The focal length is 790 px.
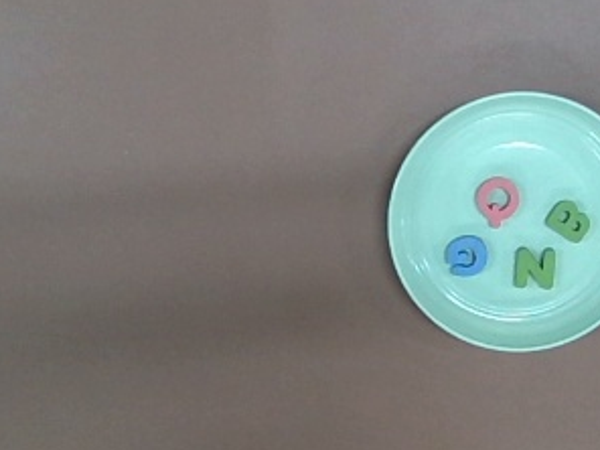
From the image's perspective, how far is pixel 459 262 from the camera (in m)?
0.601

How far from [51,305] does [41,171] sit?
0.109 metres

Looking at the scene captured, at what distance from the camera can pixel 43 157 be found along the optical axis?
2.111ft

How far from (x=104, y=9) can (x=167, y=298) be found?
0.230 metres

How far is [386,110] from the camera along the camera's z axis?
594mm

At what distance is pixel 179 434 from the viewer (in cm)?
67.2

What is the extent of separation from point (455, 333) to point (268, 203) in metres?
0.176

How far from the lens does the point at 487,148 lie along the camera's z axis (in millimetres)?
583

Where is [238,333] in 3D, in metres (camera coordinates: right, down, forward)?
(-0.048, 0.087, 0.647)

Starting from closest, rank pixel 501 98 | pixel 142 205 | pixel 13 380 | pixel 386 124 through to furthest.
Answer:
1. pixel 501 98
2. pixel 386 124
3. pixel 142 205
4. pixel 13 380

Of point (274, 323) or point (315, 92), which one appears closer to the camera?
point (315, 92)

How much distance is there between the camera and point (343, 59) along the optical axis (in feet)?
1.940

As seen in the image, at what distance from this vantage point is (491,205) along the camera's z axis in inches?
23.20

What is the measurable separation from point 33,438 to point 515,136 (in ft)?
1.541

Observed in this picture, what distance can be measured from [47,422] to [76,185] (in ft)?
0.668

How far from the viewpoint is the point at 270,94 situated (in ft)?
1.986

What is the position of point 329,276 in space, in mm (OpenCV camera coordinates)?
(24, 41, 626)

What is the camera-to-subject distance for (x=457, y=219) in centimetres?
59.7

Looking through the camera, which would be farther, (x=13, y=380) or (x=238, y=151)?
(x=13, y=380)

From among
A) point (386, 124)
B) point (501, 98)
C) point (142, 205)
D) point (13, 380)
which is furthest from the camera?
point (13, 380)

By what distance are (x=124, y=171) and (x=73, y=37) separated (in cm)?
10.8

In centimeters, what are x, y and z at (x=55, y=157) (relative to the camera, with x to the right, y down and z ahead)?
(-18.9, -5.4, 64.2)

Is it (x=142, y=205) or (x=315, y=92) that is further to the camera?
(x=142, y=205)
